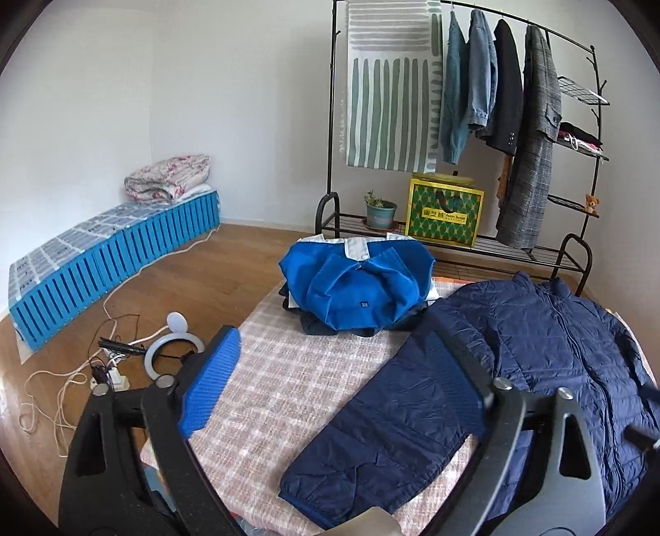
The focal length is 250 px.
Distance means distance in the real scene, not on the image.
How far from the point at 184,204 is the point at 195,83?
1.040 meters

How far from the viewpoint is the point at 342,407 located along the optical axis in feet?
1.146

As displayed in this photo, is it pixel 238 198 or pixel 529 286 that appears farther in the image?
pixel 238 198

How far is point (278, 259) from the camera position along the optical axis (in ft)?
4.857

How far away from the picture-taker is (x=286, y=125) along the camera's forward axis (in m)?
1.492

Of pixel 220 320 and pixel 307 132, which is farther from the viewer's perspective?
pixel 307 132

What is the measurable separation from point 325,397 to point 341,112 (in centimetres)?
116.6

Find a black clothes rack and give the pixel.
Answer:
(597, 123)

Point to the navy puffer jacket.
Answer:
(549, 343)

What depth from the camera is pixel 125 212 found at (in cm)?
145.2

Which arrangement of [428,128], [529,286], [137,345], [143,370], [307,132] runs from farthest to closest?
1. [307,132]
2. [428,128]
3. [137,345]
4. [143,370]
5. [529,286]

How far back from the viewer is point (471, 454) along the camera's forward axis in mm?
245

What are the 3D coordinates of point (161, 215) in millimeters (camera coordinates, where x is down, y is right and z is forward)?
(-332, -1147, 1423)

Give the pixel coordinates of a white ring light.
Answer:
(173, 350)

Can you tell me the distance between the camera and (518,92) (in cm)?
58.9

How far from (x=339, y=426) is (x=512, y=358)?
0.343 m

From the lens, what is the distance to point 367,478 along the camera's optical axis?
237 millimetres

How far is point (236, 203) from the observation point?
1897 mm

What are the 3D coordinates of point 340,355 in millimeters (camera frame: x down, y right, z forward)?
(168, 16, 452)

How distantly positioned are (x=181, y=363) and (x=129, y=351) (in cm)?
24.2
